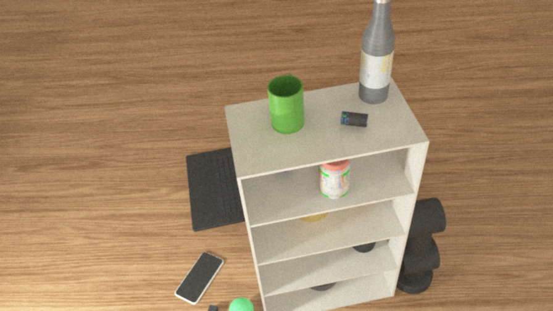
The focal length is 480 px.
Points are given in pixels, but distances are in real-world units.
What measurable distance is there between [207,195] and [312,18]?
1.168m

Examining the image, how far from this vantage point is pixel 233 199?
5.194 feet

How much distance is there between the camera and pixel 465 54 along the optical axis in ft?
6.718

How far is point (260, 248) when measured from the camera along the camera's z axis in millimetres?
1099

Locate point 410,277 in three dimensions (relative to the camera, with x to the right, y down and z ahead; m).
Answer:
(0.366, 0.334, 1.304)

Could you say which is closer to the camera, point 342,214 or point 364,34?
point 364,34

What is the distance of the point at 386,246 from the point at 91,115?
4.353ft

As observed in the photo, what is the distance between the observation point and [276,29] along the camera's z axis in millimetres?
2291

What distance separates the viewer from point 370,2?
7.857 ft

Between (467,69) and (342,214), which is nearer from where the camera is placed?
(342,214)

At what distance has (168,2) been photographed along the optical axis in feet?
8.345

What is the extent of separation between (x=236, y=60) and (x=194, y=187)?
74.4 centimetres

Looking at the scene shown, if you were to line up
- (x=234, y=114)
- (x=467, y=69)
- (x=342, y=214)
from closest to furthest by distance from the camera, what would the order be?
(x=234, y=114), (x=342, y=214), (x=467, y=69)

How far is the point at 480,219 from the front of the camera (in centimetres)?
147.2

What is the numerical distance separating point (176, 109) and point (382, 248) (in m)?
1.063

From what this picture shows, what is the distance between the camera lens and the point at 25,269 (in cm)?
146.7

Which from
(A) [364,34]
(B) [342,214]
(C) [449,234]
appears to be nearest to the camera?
(A) [364,34]

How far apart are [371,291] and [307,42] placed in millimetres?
1258

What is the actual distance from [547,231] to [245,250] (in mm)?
908

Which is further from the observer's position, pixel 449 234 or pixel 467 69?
pixel 467 69

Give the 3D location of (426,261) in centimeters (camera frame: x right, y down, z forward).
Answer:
(39.1, 27.5, 123.6)

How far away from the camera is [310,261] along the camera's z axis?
4.058 feet

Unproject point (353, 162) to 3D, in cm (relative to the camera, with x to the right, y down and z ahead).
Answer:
(17.1, 1.6, 105.7)
